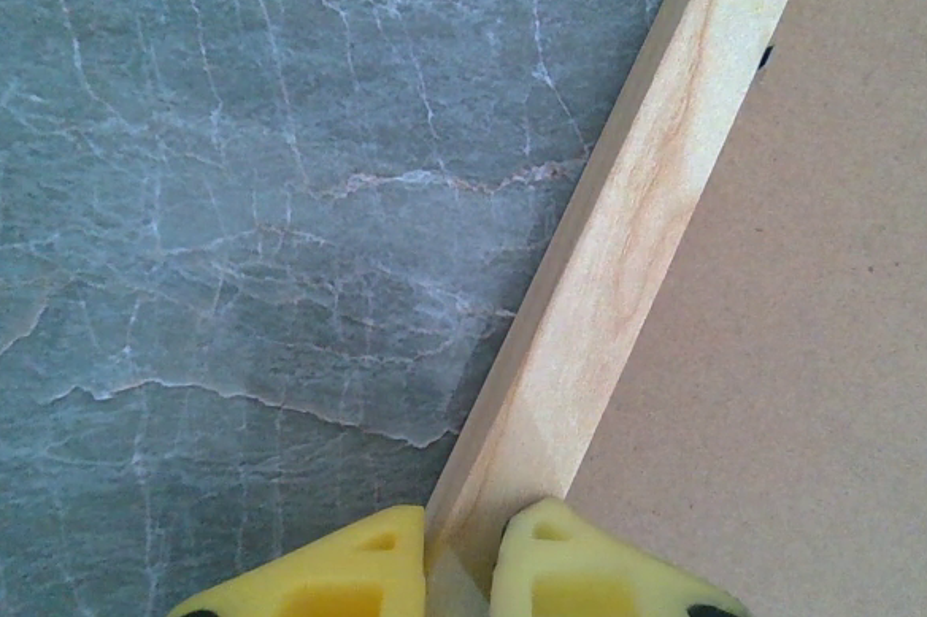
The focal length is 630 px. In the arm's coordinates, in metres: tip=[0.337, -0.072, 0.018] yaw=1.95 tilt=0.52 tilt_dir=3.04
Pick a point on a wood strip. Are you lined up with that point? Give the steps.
Wood strip: pixel (537, 413)
Going straight down, the gripper lands at: (468, 538)
Offset right in the image ≈ 0.010 m
Offset up in the image ≈ 0.020 m
Image right, in the arm's axes = (cos(yaw), sin(yaw)) = (cos(1.95), sin(1.95)) = (-0.370, 0.929)
Image up, in the arm's axes = (-sin(yaw), cos(yaw)) = (-0.929, -0.370)
Move = offset right * image right + offset up * image up = 0.010 * (-0.370, 0.929) + 0.020 * (-0.929, -0.370) = (-0.022, 0.002) m
Target = tip + move = (0.337, -0.072) + (-0.022, 0.002) = (0.315, -0.070) m
Length of the move = sqrt((-0.022)^2 + 0.002^2) = 0.022 m
Lined up (within 0.02 m)? 0.022 >= 0.02, so no
